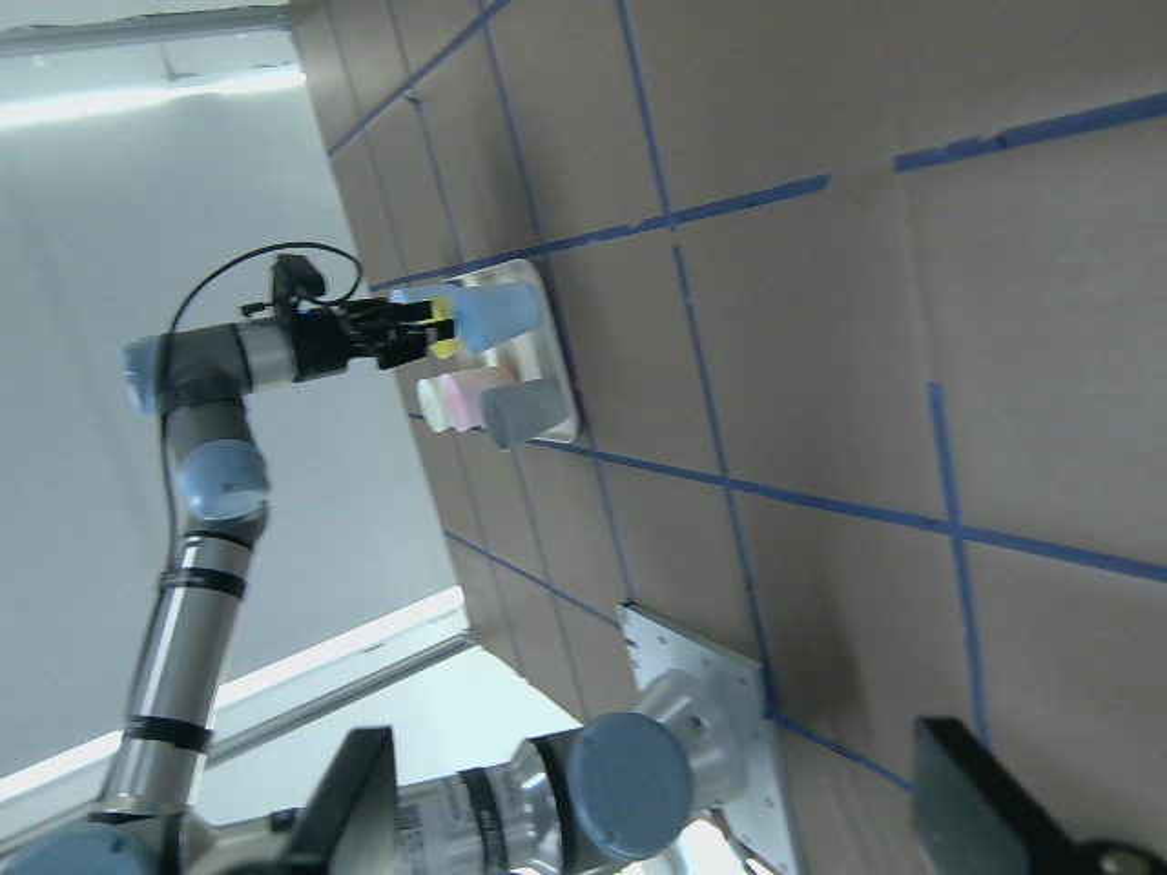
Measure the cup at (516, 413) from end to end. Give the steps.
Physical size ≈ 9.6 cm
Edges: (486, 423), (562, 400)
Apparent size = √((562 - 486)² + (423 - 400)²) = 79 px
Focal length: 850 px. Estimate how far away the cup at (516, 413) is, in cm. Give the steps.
Distance = focal length × physical size / apparent size = 850 × 9.6 / 79 = 103.3 cm
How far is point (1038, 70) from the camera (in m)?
0.421
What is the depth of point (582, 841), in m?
0.703
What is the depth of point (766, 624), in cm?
78.6
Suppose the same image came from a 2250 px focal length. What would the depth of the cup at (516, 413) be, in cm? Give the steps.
Distance = focal length × physical size / apparent size = 2250 × 9.6 / 79 = 273.4 cm
